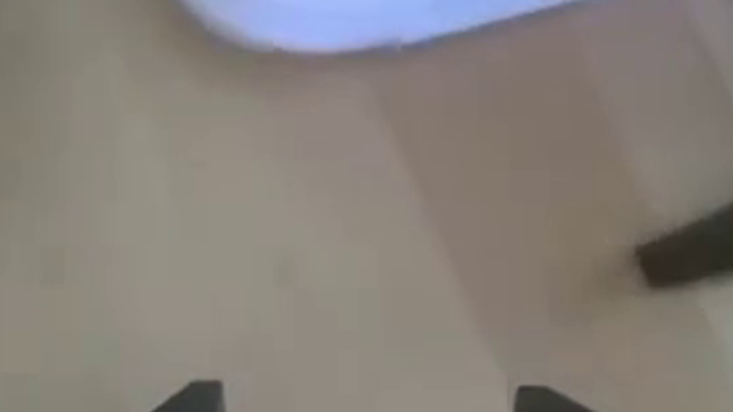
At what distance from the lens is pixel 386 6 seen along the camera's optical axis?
0.180 m

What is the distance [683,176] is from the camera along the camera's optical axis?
0.657 feet

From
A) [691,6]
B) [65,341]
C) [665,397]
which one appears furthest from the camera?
[691,6]

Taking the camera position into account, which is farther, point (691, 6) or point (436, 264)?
point (691, 6)

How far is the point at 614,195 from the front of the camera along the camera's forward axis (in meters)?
0.195

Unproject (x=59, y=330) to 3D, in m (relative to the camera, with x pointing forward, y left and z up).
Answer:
(0.158, 0.058, -0.023)

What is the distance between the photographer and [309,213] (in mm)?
176

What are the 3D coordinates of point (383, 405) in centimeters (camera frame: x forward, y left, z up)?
(16.9, -0.3, -3.9)

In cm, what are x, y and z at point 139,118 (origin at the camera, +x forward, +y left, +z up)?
(17.3, 4.6, 1.7)

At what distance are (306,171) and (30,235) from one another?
0.056m

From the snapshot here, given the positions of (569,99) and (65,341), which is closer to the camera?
(65,341)

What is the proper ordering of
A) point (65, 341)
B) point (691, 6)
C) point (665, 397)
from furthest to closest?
point (691, 6) > point (665, 397) > point (65, 341)

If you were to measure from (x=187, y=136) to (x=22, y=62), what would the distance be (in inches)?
1.40

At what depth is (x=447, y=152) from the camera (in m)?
0.187

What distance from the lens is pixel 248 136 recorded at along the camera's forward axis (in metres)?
0.178

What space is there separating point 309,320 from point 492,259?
4.1 centimetres

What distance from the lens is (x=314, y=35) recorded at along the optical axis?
7.11 inches

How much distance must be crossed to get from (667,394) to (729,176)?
5.3 cm

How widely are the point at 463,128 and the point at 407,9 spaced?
0.028 metres

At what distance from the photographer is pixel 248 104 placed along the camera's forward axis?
179mm

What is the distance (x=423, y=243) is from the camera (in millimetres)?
181
